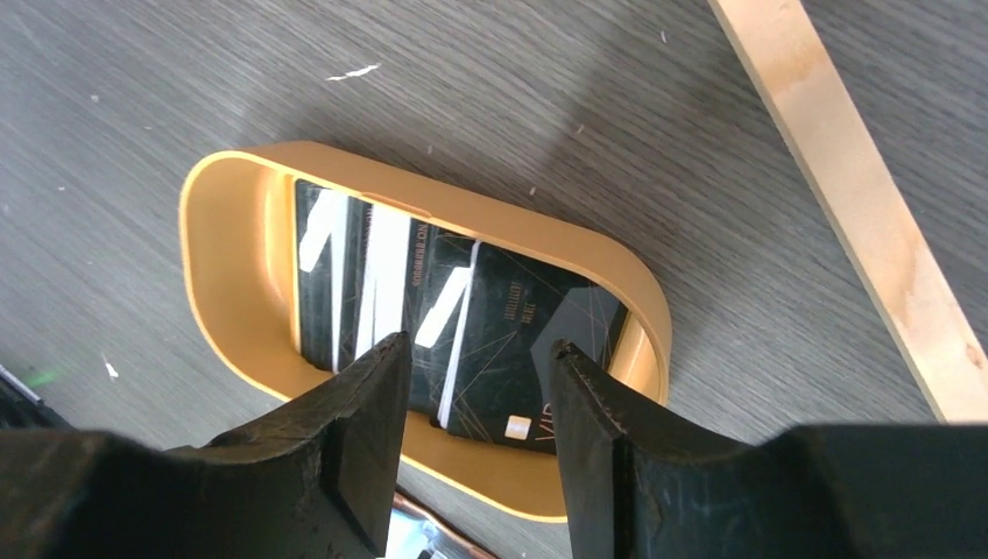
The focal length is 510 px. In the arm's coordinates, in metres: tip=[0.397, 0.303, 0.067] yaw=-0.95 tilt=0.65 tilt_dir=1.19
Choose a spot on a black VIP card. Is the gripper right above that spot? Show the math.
Black VIP card: at (536, 305)
Going straight down, the gripper lands at: (510, 311)
Error right in the picture ≈ 0.008 m
Error up in the picture ≈ 0.003 m
Picture right, in the arm's axes = (cos(yaw), sin(yaw)) = (cos(-0.95), sin(-0.95)) = (0.582, -0.813)
Picture up, in the arm's axes = (-sin(yaw), cos(yaw)) = (0.813, 0.582)
Move = error right × picture right + error up × picture up = 0.008 × (0.582, -0.813) + 0.003 × (0.813, 0.582) = (0.007, -0.005) m
Target = tip + move = (0.397, 0.303) + (0.007, -0.005) = (0.404, 0.298) m
Distance to move = √(0.007² + (-0.005)²) = 0.009 m
Lined up (within 0.02 m)? 0.009 < 0.02, so yes
